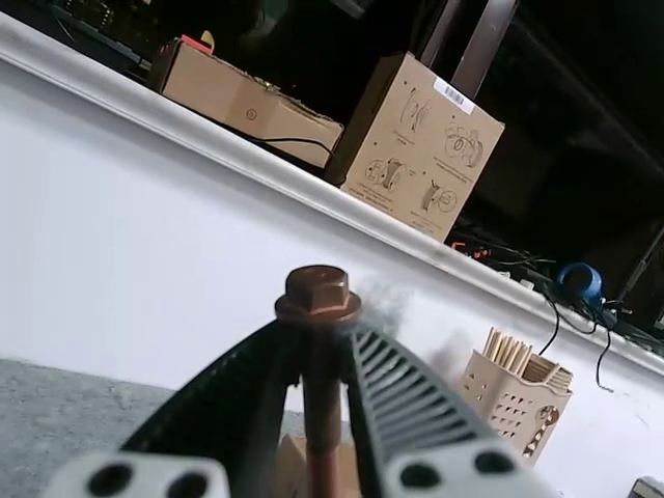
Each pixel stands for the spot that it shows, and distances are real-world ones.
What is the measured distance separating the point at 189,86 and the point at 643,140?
993 millimetres

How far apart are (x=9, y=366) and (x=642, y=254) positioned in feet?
3.572

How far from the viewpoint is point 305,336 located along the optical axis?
0.119 m

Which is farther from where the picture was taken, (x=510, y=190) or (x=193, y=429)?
(x=510, y=190)

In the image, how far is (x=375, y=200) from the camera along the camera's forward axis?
570mm

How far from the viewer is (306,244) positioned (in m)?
0.512

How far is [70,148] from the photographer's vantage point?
38.8 centimetres

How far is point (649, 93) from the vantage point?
957 mm

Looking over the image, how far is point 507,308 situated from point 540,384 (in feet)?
0.478

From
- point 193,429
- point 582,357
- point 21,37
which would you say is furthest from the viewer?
point 582,357

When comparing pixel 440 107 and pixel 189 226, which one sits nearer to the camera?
pixel 189 226

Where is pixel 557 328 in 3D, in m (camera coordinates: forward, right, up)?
(0.685, 0.329, -0.115)

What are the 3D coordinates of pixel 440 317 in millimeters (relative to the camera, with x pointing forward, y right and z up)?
(631, 146, -92)

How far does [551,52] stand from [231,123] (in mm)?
667

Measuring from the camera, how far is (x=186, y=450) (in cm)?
8.3

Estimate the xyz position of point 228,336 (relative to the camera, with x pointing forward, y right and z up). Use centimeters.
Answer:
(49.7, -10.9, -9.2)

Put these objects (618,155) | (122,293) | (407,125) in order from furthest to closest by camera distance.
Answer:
1. (618,155)
2. (407,125)
3. (122,293)

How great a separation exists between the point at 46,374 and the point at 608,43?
1020 mm

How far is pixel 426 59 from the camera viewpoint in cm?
59.2

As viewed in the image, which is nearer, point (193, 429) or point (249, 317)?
point (193, 429)

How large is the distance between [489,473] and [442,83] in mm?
561

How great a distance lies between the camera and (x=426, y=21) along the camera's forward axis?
0.603 m

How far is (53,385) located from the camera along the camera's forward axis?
0.395 meters
